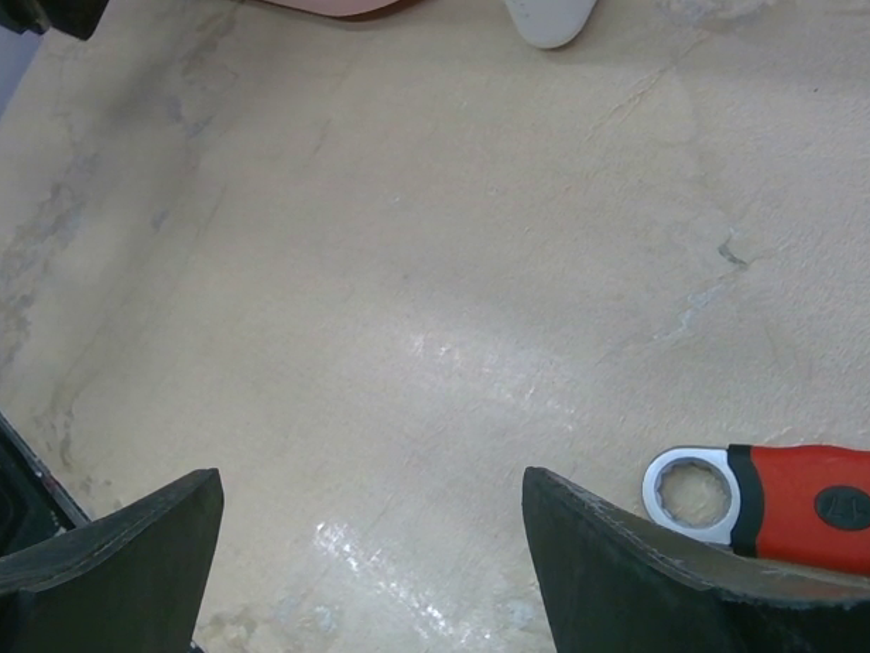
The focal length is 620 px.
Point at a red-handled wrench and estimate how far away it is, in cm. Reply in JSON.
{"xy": [825, 503], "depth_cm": 17.5}
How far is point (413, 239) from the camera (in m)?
0.300
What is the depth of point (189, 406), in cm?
34.7
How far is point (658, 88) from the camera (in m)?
0.255
